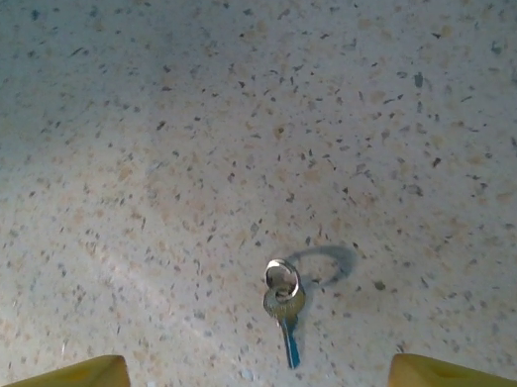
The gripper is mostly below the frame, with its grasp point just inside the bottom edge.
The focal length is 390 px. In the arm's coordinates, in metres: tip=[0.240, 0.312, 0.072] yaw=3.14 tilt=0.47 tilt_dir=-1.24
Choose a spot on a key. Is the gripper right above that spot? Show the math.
Key: pixel (282, 306)
Where the gripper would land: (281, 319)
Gap right in the picture ≈ 0.001 m
Gap up in the picture ≈ 0.005 m
Picture right, in the arm's axes = (cos(yaw), sin(yaw)) = (cos(3.14), sin(3.14)) = (-1.000, 0.002)
Picture up, in the arm's axes = (-sin(yaw), cos(yaw)) = (-0.002, -1.000)
Move = gap right × picture right + gap up × picture up = 0.001 × (-1.000, 0.002) + 0.005 × (-0.002, -1.000) = (-0.001, -0.005) m
New position = tip + move = (0.240, 0.312) + (-0.001, -0.005) = (0.239, 0.307) m
Length of the move = √((-0.001)² + (-0.005)²) = 0.005 m
Lined up (within 0.02 m)? 0.005 < 0.02, so yes
